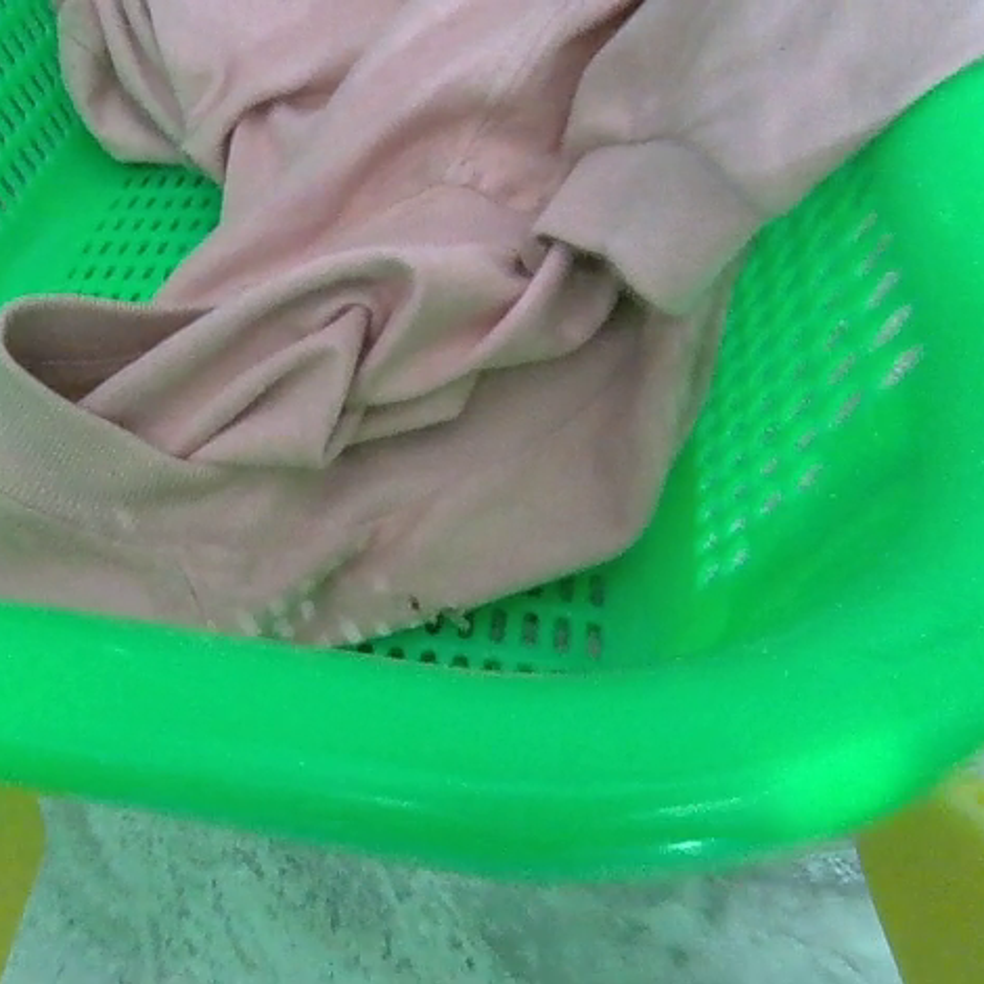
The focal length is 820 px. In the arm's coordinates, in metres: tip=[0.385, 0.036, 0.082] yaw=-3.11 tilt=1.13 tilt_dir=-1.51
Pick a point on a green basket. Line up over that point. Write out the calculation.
Green basket: at (855, 587)
Spot straight below the gripper: (446, 812)
Error right in the image ~ 0.041 m
Error up in the image ~ 0.013 m
Image right, in the arm's axes = (cos(yaw), sin(yaw)) = (cos(-3.11), sin(-3.11)) = (-1.000, -0.032)
Image up, in the arm's axes = (-sin(yaw), cos(yaw)) = (0.032, -1.000)
Move = error right * image right + error up * image up = 0.041 * (-1.000, -0.032) + 0.013 * (0.032, -1.000) = (-0.041, -0.014) m
Goal = tip + move = (0.385, 0.036) + (-0.041, -0.014) = (0.344, 0.022) m
Distance to move = sqrt((-0.041)**2 + (-0.014)**2) = 0.043 m
Lined up already (within 0.02 m)? 0.043 >= 0.02, so no
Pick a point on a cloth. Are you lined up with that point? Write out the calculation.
Cloth: at (409, 398)
Spot straight below the gripper: (446, 812)
Error right in the image ~ -0.009 m
Error up in the image ~ 0.089 m
Image right, in the arm's axes = (cos(yaw), sin(yaw)) = (cos(-3.11), sin(-3.11)) = (-1.000, -0.032)
Image up, in the arm's axes = (-sin(yaw), cos(yaw)) = (0.032, -1.000)
Move = error right * image right + error up * image up = -0.009 * (-1.000, -0.032) + 0.089 * (0.032, -1.000) = (0.012, -0.089) m
Goal = tip + move = (0.385, 0.036) + (0.012, -0.089) = (0.397, -0.053) m
Distance to move = sqrt(0.012**2 + (-0.089)**2) = 0.090 m
Lined up (within 0.02 m)? 0.090 >= 0.02, so no
